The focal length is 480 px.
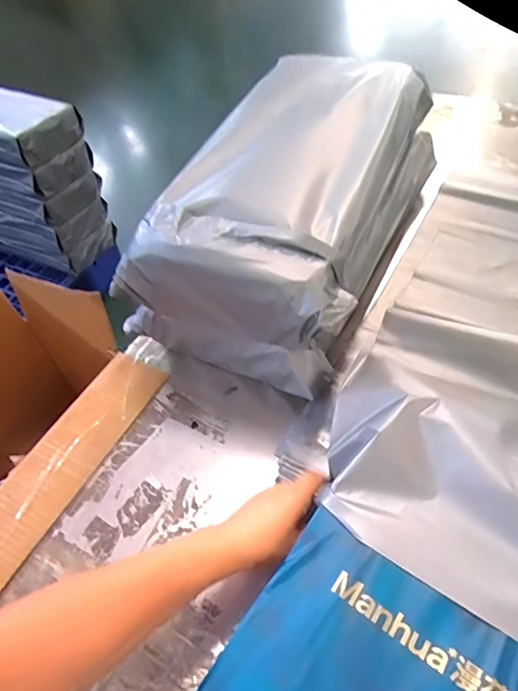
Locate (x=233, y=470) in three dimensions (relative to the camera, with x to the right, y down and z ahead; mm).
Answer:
(-32, 152, 584)

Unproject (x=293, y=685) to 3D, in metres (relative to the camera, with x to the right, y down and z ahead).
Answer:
(0.025, 0.247, 0.349)

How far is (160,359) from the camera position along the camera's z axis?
69.7 centimetres

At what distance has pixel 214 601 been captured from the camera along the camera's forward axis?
1.593ft

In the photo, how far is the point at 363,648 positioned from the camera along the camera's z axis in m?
0.361

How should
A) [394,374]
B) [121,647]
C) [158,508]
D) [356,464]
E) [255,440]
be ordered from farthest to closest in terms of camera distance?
[255,440] → [158,508] → [394,374] → [356,464] → [121,647]

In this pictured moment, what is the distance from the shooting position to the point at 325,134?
623 mm

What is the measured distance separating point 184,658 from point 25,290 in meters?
0.564

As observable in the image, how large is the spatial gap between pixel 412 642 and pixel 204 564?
168 millimetres

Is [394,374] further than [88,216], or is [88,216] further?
[88,216]

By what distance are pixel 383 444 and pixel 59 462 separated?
0.390 meters

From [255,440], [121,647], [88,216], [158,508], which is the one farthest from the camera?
[88,216]

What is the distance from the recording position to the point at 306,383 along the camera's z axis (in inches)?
22.61

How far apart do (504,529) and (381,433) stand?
12.5 cm

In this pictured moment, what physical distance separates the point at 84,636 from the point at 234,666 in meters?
0.112

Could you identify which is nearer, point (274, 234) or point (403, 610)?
point (403, 610)

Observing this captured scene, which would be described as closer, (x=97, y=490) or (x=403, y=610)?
(x=403, y=610)

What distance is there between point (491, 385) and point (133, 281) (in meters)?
0.458

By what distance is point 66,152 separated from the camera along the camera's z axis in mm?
1491

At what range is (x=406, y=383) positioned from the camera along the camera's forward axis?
1.593 feet

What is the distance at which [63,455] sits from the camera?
595 mm

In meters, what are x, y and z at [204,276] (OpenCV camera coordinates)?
(-0.060, -0.075, 0.528)

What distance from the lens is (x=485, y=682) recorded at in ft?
1.121
